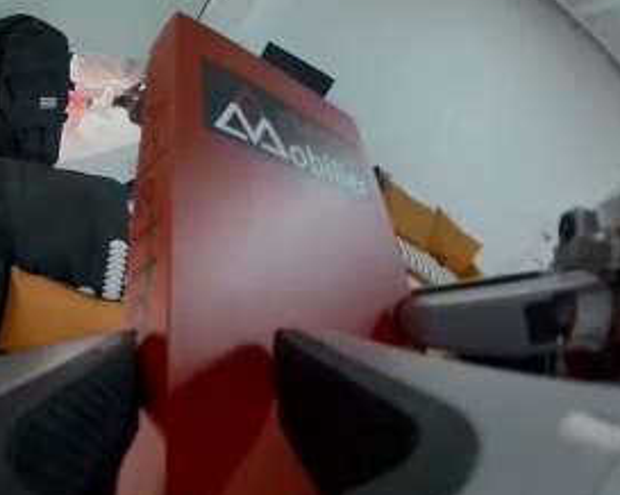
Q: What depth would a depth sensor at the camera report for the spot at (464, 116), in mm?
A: 2658 mm
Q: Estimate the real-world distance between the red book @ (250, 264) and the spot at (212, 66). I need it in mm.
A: 85 mm
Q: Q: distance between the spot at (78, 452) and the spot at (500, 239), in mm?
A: 3499 mm
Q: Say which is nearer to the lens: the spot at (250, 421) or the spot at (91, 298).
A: The spot at (250, 421)
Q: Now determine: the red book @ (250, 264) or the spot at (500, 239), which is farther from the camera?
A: The spot at (500, 239)
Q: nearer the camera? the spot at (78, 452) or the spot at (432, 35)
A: The spot at (78, 452)
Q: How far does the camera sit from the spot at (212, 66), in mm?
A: 127 mm
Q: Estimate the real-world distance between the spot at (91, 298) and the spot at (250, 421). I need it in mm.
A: 702 mm
